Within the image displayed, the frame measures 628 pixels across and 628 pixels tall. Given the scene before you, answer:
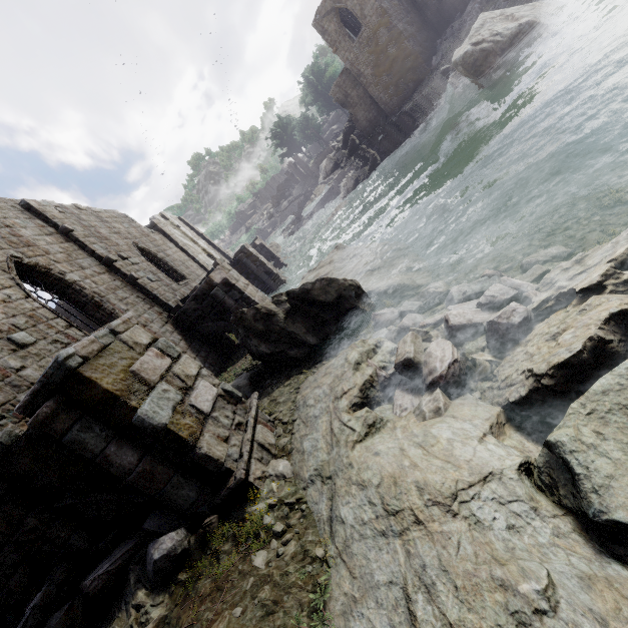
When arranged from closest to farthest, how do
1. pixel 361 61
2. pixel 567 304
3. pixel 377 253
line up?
pixel 567 304 → pixel 377 253 → pixel 361 61

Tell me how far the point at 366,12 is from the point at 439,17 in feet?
21.7

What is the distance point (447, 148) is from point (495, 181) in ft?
24.7

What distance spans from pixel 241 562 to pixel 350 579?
160 cm

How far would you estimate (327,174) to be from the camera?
44965 mm

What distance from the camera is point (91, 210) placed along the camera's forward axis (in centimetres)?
1650

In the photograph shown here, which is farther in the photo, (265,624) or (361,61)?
(361,61)

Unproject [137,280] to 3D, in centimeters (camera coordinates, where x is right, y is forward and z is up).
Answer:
(-720, 1311, 135)

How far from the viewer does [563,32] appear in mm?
14965

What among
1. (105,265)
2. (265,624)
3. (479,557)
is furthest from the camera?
(105,265)

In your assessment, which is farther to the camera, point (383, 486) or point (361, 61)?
point (361, 61)

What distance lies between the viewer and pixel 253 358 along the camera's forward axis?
10.5 m

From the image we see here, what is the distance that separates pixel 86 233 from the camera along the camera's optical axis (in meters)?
13.2

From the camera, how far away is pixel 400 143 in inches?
1121

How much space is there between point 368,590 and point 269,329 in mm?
6511

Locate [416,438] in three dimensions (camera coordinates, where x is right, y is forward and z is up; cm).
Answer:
(132, 413, -161)

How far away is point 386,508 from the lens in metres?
3.49

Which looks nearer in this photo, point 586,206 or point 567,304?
point 567,304

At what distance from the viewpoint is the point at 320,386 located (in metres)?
6.95

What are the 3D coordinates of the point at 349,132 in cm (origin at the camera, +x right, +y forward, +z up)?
(462, 4229, 2386)

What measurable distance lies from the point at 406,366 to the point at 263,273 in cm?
1830

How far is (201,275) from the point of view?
21.4 m

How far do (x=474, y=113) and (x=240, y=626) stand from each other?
2071cm
